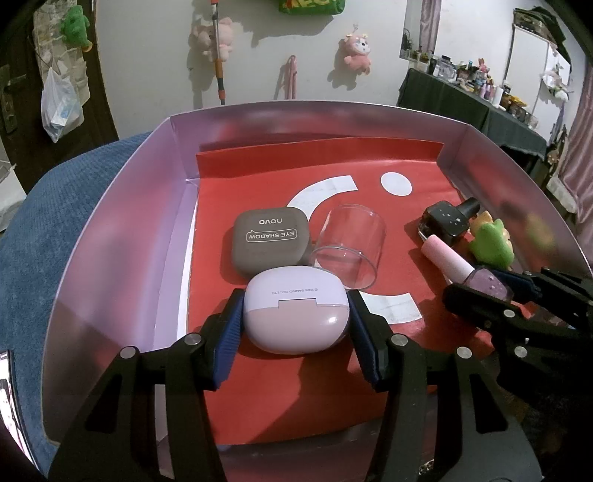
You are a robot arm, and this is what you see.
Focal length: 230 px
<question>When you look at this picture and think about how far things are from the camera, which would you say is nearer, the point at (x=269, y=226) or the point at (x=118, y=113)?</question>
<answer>point at (x=269, y=226)</answer>
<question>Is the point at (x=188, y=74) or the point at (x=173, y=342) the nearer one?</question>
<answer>point at (x=173, y=342)</answer>
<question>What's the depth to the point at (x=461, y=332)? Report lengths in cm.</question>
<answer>11.3</answer>
